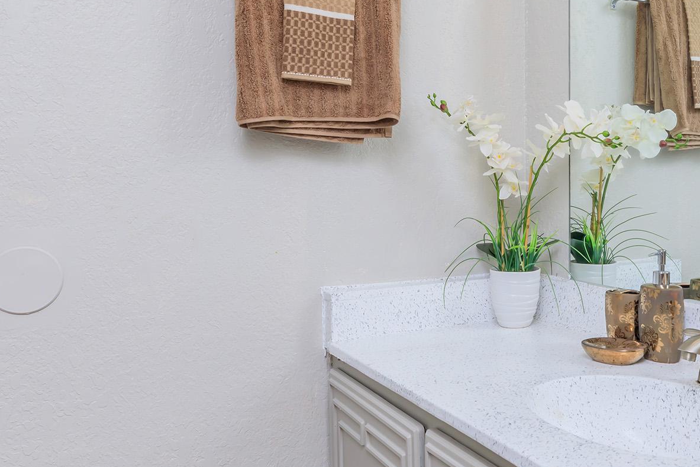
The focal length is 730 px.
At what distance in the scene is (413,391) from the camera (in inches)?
45.6

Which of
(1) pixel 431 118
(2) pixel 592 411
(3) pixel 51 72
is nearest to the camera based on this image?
(2) pixel 592 411

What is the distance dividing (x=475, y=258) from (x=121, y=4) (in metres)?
0.91

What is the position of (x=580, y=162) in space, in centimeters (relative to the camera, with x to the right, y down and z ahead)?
(51, -16, 155)

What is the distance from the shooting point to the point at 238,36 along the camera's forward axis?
1374mm

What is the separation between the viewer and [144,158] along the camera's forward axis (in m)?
1.42

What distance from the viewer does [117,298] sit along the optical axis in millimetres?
1433

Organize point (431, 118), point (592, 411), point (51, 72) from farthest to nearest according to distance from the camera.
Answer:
point (431, 118) > point (51, 72) > point (592, 411)

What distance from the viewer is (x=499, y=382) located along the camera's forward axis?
1.17 metres

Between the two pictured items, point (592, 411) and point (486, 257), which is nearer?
point (592, 411)

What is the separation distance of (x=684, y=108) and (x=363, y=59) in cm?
64

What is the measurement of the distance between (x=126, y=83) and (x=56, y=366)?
506 mm

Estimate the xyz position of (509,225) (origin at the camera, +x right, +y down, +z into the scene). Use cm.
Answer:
(38, -2, 172)

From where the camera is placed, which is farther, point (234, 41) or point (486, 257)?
point (486, 257)

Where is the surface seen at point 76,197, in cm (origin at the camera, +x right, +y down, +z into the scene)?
(-47, -7, 139)

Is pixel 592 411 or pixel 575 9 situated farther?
pixel 575 9

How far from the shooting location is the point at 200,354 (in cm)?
150

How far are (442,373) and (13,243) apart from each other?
29.7 inches

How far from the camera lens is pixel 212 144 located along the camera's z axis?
4.80 feet

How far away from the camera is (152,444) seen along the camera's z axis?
148cm

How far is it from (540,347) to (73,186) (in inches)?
35.3

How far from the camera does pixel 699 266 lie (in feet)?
4.24

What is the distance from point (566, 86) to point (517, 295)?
1.59 feet
